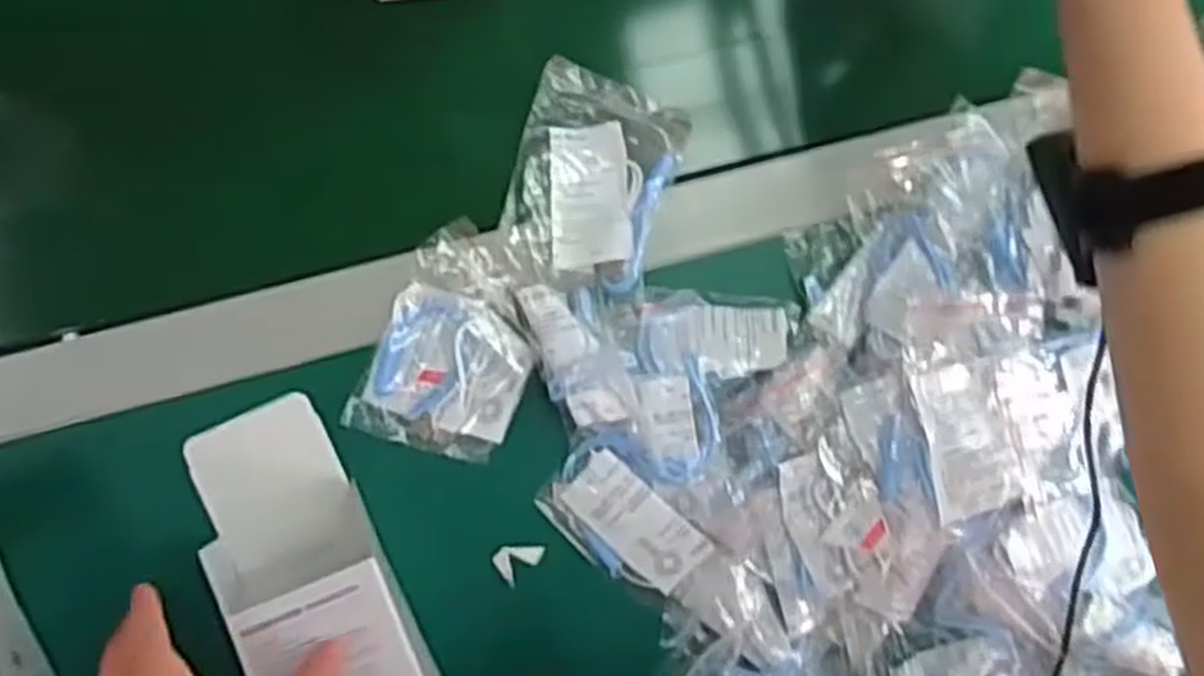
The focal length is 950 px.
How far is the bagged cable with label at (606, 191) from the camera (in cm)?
52.6
